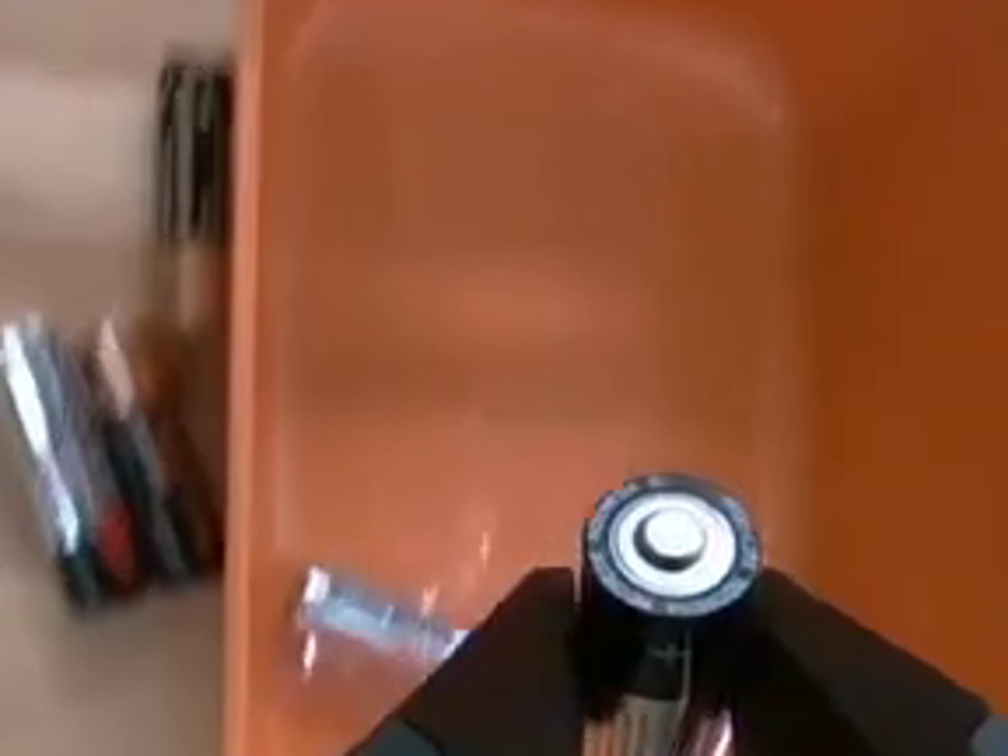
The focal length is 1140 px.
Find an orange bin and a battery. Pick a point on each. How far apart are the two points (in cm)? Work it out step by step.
Orange bin: at (666, 99), depth ~ 24.6 cm
Battery: at (75, 502), depth ~ 19.5 cm
Offset in the image plane ~ 13.5 cm
Depth offset = 24.6 - 19.5 = 5.1 cm
Total distance = sqrt(offset in the image plane**2 + depth offset**2) = sqrt(13.5**2 + 5.1**2) = 14.4 cm
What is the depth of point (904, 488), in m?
0.231
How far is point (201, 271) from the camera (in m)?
0.209
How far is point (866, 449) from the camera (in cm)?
24.1
